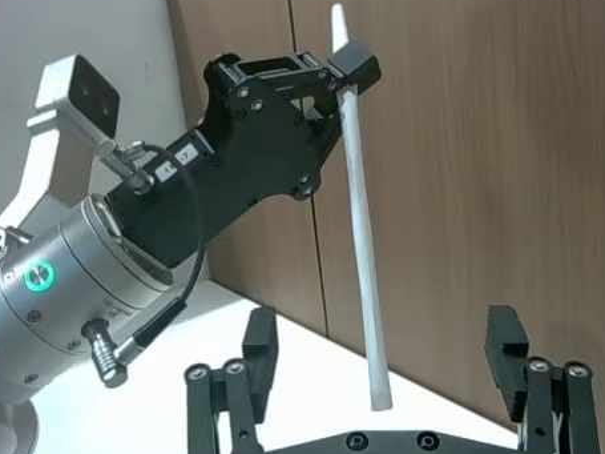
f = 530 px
Which one is closer to the lens, pixel x=148, y=197 or pixel x=321, y=272, in this image?
Answer: That's pixel x=148, y=197.
Which one is closer to the lens, pixel x=194, y=57 or pixel x=416, y=380, in this image?
Answer: That's pixel x=416, y=380.
Which one is closer to the lens, pixel x=132, y=1 or pixel x=339, y=408, in this image?
Answer: That's pixel x=339, y=408.
How far is pixel x=500, y=230 from me, looking through this camera?
Answer: Estimated at 41.8 cm.
How long would a straight line from pixel x=500, y=230 to pixel x=194, y=57 be?
Answer: Around 55.8 cm, point to point.
If you measured straight from pixel x=148, y=197 to pixel x=416, y=380 with a ruler, what would you get?
Answer: Estimated: 38.1 cm.
